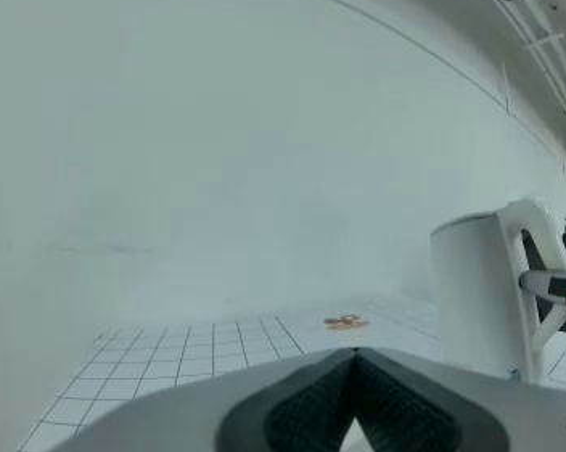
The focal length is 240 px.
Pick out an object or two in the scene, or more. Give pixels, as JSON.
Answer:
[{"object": "kettle", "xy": [488, 298]}]

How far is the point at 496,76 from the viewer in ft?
4.56

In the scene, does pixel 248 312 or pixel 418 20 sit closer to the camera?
pixel 248 312

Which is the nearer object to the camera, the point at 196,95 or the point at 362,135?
the point at 196,95

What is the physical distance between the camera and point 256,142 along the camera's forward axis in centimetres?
78.6

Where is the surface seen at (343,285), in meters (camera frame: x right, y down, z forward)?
(0.215, 0.221, 0.857)

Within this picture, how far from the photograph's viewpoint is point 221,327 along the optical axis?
25.63 inches

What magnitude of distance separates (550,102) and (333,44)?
4122 mm

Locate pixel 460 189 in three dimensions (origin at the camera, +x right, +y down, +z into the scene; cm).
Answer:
(97.6, -22.1, 110.9)

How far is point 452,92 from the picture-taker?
1.14m

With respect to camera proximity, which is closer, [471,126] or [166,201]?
[166,201]

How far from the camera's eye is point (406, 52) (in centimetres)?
102.1

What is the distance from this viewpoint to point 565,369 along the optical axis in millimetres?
199

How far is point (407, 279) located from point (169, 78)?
1175mm

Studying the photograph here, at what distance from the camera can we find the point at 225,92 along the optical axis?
0.76 metres

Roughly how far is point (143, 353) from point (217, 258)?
12.80 inches

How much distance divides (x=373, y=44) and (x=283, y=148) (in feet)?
2.45

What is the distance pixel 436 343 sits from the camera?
1.461 ft
